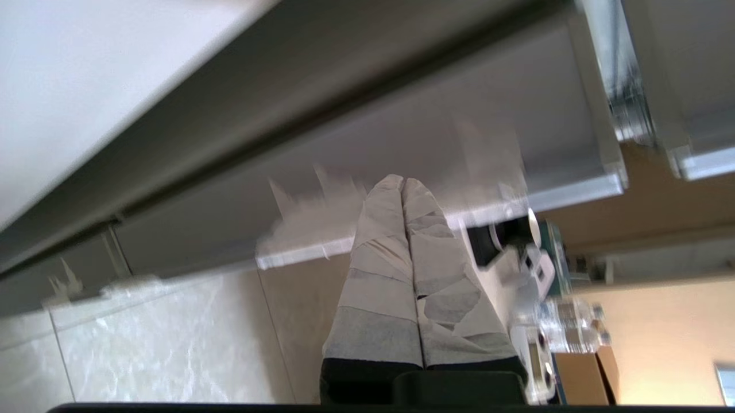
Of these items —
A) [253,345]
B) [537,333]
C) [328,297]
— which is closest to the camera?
[537,333]

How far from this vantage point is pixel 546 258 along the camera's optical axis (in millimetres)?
1039

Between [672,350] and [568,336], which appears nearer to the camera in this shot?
[568,336]

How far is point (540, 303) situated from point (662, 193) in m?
2.026

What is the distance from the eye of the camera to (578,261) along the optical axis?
2564mm

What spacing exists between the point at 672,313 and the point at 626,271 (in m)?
0.550

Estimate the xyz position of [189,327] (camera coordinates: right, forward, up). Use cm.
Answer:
(-53.7, 112.8, -35.9)

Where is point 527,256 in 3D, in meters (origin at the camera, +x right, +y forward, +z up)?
(0.441, 1.014, -0.129)

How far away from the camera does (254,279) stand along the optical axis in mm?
1344

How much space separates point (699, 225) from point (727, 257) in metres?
0.322

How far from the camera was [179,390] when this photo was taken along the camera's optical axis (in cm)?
106.5

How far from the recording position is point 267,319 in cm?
134.6

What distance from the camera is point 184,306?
113.4 centimetres

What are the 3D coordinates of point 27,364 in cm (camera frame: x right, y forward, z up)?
(-76.5, 83.9, -35.3)

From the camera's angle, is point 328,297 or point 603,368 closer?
point 603,368

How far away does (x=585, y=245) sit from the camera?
2.634 meters

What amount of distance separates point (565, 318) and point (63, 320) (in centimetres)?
129.2

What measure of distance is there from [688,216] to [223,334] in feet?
8.919

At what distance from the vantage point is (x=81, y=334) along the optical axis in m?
0.925

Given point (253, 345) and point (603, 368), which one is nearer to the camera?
point (603, 368)

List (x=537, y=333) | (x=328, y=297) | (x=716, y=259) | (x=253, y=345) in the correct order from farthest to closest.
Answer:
(x=716, y=259), (x=328, y=297), (x=253, y=345), (x=537, y=333)

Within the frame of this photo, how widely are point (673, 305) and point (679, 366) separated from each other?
0.287 metres

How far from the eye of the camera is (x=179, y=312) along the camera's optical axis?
111.8 cm
